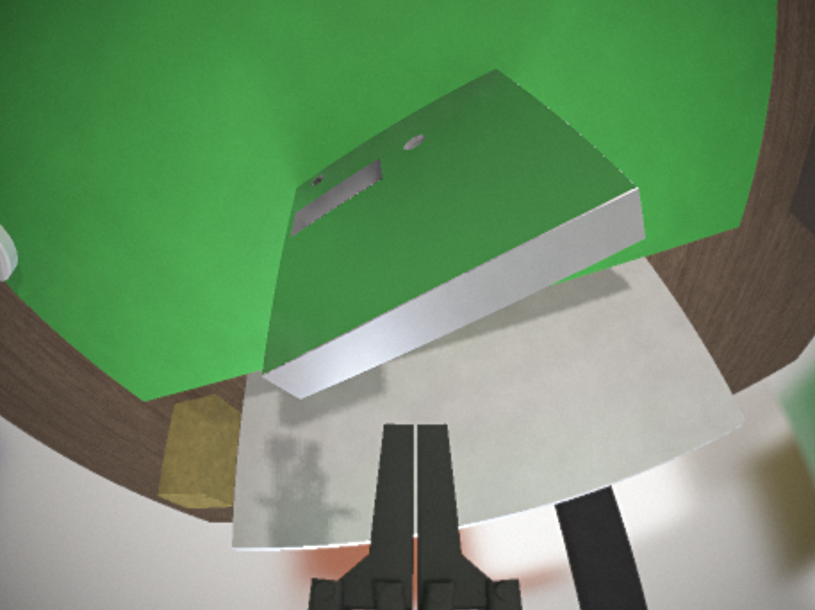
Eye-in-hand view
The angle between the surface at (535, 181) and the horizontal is 90 deg.
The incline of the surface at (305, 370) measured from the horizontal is 0 deg.
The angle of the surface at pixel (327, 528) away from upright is 0 deg.
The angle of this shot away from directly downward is 47 deg.
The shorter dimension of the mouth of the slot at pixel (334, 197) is 1.2 in.
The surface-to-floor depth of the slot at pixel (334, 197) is 0.6 in.
